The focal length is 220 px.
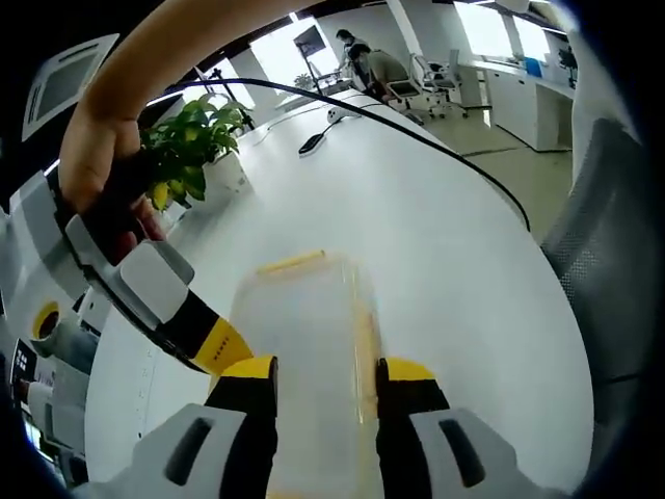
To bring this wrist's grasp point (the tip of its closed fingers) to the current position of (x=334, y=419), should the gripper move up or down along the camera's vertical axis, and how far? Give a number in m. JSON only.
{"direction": "down", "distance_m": 0.085}

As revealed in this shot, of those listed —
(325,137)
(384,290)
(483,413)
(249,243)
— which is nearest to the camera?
(483,413)

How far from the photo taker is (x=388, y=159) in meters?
0.371

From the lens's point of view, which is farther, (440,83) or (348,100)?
(440,83)

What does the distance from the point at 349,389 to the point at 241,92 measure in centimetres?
488.9

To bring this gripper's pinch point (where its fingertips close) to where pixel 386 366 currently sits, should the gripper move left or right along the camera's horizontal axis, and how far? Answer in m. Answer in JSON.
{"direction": "right", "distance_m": 0.030}

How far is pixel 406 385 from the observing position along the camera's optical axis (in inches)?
3.05

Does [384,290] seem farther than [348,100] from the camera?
No

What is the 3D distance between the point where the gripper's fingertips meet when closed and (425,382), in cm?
6.5

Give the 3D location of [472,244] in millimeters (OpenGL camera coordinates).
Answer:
(155, 14, -200)

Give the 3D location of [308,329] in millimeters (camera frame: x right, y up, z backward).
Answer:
(-21, -73, -216)

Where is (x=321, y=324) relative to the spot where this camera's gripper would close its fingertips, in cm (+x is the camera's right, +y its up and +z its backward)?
(-0.4, -1.7, -8.9)

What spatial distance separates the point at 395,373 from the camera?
8.7cm

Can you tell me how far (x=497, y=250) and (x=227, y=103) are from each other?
2.061 ft

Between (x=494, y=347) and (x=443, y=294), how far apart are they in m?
0.072

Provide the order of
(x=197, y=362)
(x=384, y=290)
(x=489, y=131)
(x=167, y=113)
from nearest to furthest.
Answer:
(x=197, y=362), (x=384, y=290), (x=489, y=131), (x=167, y=113)

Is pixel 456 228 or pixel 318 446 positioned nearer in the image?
pixel 318 446

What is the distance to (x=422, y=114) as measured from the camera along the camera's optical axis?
7.816 ft

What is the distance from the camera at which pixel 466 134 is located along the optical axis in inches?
69.53

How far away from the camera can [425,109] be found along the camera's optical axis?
240.7 centimetres

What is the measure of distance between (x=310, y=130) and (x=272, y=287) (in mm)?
668

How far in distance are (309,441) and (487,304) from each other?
199 millimetres

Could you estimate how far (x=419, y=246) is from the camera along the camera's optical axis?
22.7 centimetres

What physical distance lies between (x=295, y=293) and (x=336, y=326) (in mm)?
69

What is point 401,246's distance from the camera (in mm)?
237

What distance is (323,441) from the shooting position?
0.447 feet

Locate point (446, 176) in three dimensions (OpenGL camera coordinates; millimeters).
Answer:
(180, 124, -285)
